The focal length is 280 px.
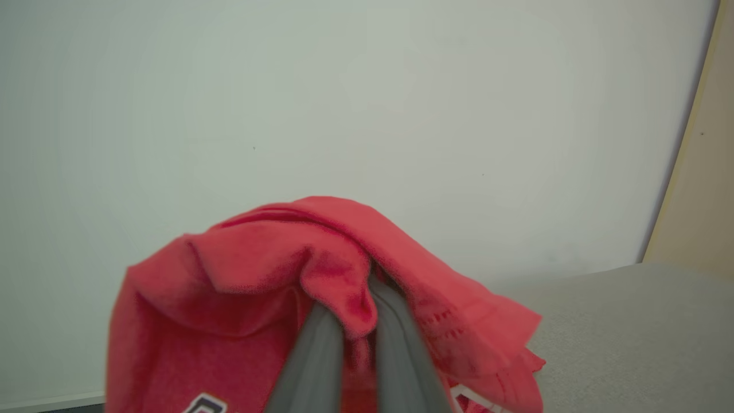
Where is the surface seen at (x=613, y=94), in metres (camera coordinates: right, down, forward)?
(0.710, -0.388, 0.760)

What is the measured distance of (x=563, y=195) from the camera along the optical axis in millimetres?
823

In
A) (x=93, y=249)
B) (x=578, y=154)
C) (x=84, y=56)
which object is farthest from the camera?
(x=578, y=154)

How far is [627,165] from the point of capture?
866 mm

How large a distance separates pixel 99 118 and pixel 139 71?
0.347 ft

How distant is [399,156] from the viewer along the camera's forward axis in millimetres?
635

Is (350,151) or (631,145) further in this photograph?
(631,145)

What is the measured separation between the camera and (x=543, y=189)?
792mm

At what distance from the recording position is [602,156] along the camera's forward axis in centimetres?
82.2

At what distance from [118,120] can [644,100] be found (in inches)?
52.73

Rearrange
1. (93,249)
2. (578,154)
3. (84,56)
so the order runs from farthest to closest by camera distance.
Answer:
(578,154)
(93,249)
(84,56)

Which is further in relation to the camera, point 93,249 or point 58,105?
point 93,249

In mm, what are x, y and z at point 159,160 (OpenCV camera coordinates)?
(-379, -126, 501)

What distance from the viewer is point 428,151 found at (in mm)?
651

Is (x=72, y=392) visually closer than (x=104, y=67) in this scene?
No

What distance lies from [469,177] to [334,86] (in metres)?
0.390

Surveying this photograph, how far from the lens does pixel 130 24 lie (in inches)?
16.99

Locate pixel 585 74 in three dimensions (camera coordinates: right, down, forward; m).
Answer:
(0.583, -0.412, 0.710)

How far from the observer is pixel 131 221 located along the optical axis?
1.691 ft

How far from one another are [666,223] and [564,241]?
13.06 inches

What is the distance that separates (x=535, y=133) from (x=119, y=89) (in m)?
0.909

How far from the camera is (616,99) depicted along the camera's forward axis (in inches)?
30.28

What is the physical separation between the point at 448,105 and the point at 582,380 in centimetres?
56.3
